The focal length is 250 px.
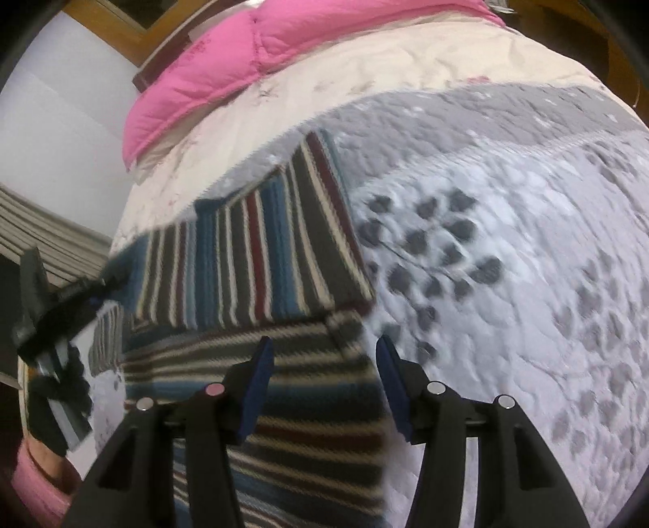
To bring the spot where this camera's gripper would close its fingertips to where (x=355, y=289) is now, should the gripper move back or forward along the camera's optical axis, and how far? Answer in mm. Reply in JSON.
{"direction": "forward", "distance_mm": 57}

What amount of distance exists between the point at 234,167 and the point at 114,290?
0.25m

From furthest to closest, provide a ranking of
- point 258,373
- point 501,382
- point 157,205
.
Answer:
point 157,205 > point 501,382 > point 258,373

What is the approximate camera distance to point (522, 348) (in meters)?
0.12

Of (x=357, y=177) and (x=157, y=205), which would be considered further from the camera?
(x=157, y=205)

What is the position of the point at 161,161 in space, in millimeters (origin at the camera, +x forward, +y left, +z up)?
(657, 561, 397)

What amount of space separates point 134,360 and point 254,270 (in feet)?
1.17

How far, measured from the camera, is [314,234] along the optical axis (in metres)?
0.22

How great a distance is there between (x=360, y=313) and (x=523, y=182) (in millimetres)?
176

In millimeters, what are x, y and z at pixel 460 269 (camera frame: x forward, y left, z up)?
(156, -97, 5)

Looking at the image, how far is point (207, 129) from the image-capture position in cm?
51.7

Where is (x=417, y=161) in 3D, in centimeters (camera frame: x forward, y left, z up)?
(19.5, -8.4, 10.3)

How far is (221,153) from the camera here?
400 millimetres

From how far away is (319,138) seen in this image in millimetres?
250

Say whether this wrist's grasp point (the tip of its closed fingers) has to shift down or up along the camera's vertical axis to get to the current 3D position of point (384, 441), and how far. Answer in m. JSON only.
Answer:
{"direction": "down", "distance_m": 0.079}

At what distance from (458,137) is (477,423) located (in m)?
0.23

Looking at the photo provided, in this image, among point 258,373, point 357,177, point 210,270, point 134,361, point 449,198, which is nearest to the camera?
point 258,373

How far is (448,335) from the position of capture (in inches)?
5.89

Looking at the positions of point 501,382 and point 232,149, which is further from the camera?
point 232,149

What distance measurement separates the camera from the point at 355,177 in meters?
0.22

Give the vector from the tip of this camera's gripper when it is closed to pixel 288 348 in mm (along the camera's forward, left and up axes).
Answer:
(75, 31, -24)

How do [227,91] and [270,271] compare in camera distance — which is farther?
[227,91]

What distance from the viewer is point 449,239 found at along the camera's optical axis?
0.16 m

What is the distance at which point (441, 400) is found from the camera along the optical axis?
67 millimetres

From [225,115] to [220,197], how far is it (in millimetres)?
358

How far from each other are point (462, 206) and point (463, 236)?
0.03 metres

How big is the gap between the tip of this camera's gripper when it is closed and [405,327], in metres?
0.07
